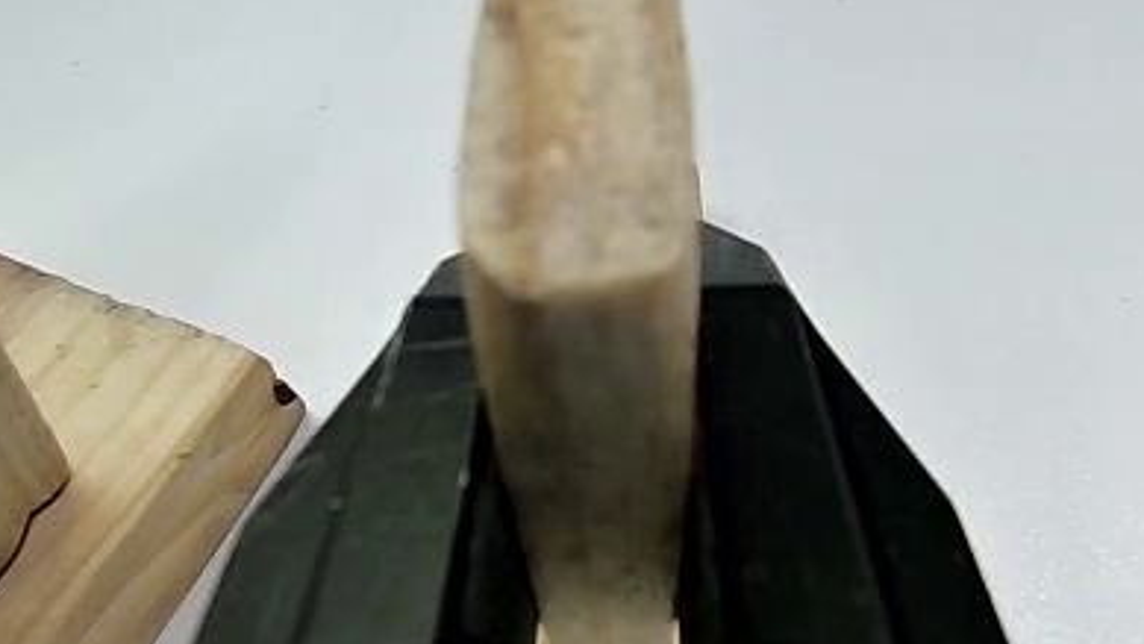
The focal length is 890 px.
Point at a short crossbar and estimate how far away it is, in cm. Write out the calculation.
Location: (580, 213)
Edges: (474, 341), (695, 341)
Span in the image = 695 - 474 = 221 px
Physical span ~ 1.4 cm
Distance from the camera = focal length * physical span / span in the image = 890 * 1.4 / 221 = 5.6 cm
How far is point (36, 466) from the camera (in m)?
0.136
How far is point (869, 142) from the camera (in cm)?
21.1
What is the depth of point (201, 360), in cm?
15.6
